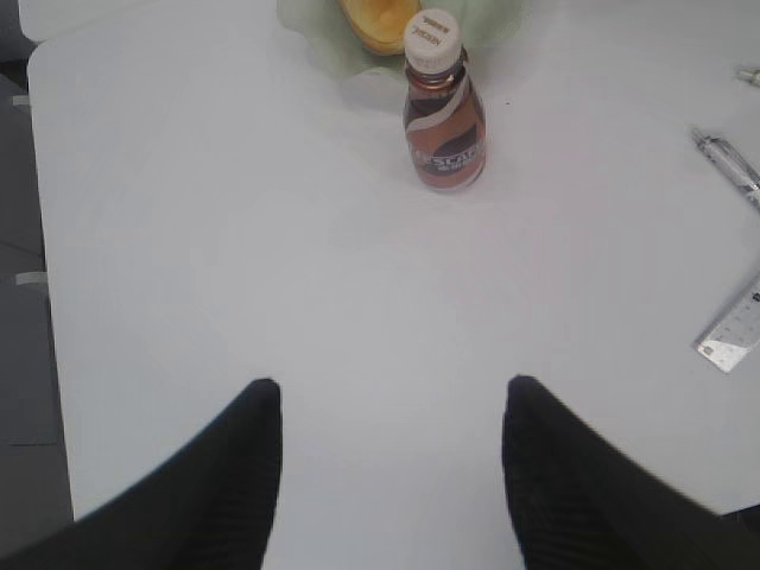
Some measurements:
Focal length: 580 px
Does the white pen at (727, 159) lie left or right of the jaws?
Right.
